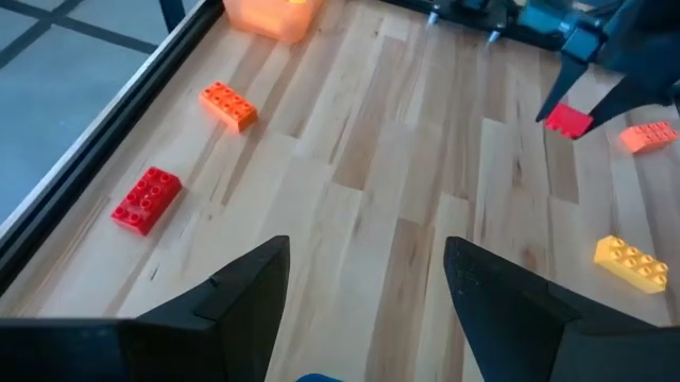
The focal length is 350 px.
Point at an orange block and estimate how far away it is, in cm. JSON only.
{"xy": [230, 106], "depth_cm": 39.5}
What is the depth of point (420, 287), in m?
0.339
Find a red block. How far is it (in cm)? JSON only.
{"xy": [138, 212], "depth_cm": 32.3}
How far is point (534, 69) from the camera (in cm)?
53.7
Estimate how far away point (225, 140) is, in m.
0.395
